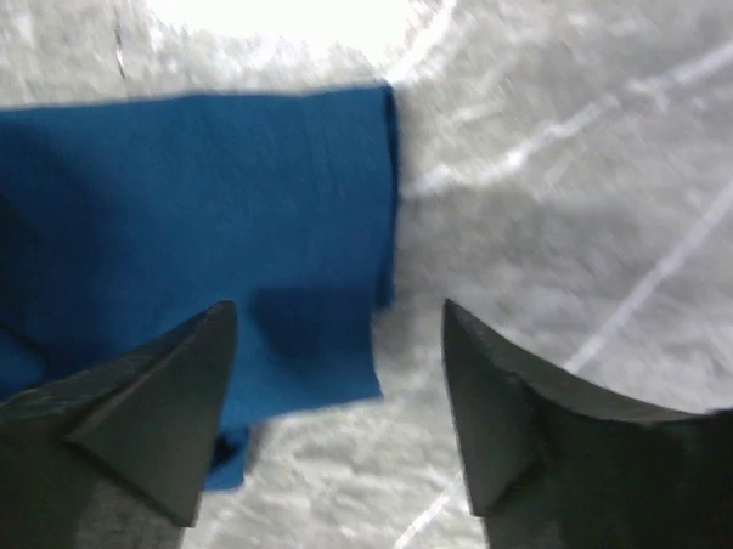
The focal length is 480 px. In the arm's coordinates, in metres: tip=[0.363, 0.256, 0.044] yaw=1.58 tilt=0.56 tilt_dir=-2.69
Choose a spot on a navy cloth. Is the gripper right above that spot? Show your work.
Navy cloth: pixel (110, 220)
Going straight down, the gripper lands at: (354, 286)
Offset right in the picture ≈ -0.094 m
Offset up in the picture ≈ 0.019 m
Picture right, in the arm's axes = (cos(yaw), sin(yaw)) = (cos(1.58), sin(1.58)) = (-0.009, 1.000)
Picture up, in the arm's axes = (-sin(yaw), cos(yaw)) = (-1.000, -0.009)
Move = offset right · picture right + offset up · picture up = -0.094 · (-0.009, 1.000) + 0.019 · (-1.000, -0.009) = (-0.018, -0.094) m
Target = tip + move = (0.363, 0.256) + (-0.018, -0.094) = (0.345, 0.162) m
Distance to move = √((-0.018)² + (-0.094)²) = 0.096 m
Lined up (within 0.02 m)? 0.096 ≥ 0.02, so no
